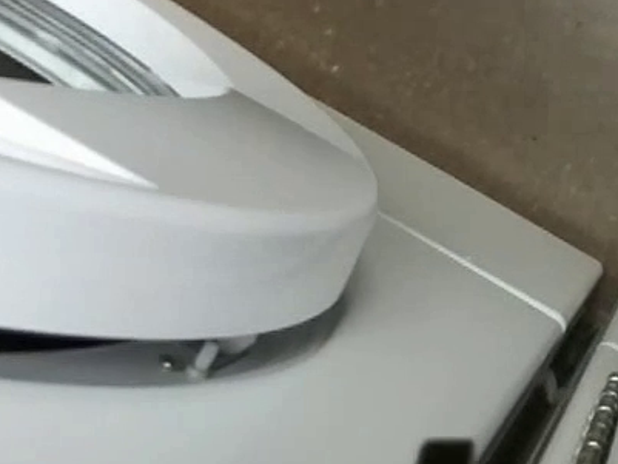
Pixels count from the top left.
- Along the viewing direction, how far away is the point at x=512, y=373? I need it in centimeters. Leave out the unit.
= 50.6
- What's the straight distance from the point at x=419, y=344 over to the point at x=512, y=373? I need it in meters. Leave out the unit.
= 0.049
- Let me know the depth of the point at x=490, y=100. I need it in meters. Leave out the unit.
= 0.931
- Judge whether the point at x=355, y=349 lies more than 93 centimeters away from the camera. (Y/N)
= N
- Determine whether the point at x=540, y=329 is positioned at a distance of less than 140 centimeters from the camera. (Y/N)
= Y
